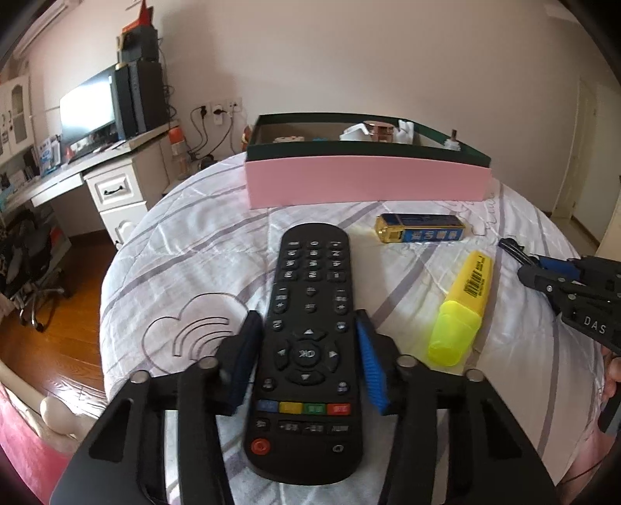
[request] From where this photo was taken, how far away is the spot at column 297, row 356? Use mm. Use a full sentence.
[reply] Measured from the camera, the spot at column 297, row 356 is 94 mm away.
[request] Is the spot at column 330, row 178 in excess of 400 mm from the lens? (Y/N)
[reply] N
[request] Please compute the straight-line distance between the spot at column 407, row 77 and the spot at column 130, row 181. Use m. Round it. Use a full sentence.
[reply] As the crow flies, the spot at column 407, row 77 to the spot at column 130, row 181 is 1.51 m.
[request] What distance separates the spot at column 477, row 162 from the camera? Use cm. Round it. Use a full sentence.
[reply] The camera is separated from the spot at column 477, row 162 by 21 cm.
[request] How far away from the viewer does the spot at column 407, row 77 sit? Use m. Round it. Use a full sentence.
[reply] Relative to the camera, the spot at column 407, row 77 sits at a depth of 1.01 m.
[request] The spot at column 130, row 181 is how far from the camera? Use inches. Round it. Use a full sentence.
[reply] Along the camera's viewing axis, the spot at column 130, row 181 is 29 in out.
